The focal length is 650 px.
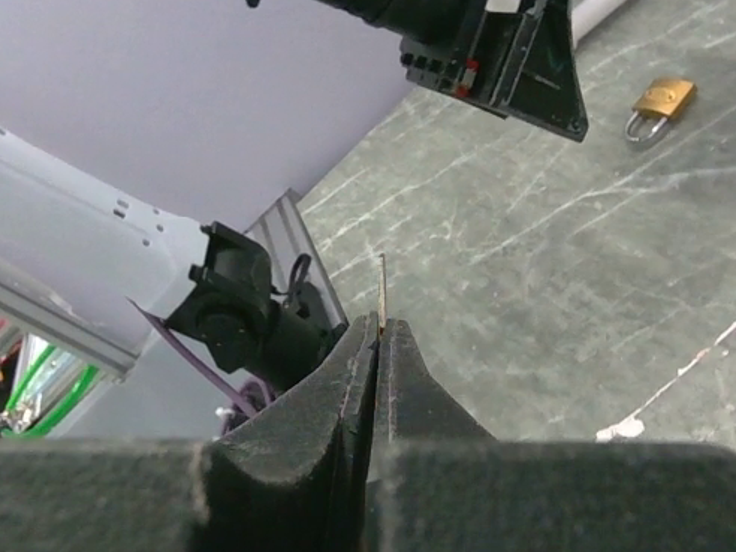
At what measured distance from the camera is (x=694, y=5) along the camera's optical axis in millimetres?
509

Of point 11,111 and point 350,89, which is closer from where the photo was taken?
point 11,111

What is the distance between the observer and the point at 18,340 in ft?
4.088

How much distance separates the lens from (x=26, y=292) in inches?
30.79

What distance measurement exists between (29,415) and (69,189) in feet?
2.160

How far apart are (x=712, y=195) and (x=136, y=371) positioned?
68.2 cm

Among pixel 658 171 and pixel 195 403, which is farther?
pixel 195 403

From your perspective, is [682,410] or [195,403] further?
[195,403]

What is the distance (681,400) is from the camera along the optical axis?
345 millimetres

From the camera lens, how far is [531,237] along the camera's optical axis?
491 millimetres

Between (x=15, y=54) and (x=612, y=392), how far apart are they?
0.636 m

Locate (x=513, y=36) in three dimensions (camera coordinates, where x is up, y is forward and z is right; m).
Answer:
(0.125, 0.328, 0.076)

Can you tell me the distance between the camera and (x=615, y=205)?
451mm

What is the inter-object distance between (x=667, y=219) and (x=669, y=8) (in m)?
0.231

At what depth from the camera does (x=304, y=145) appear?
2.586 ft

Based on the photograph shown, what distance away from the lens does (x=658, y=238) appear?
0.410m

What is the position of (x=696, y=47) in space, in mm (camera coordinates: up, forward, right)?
(178, 481, 255)

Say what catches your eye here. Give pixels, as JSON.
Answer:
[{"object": "key", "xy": [382, 286]}]
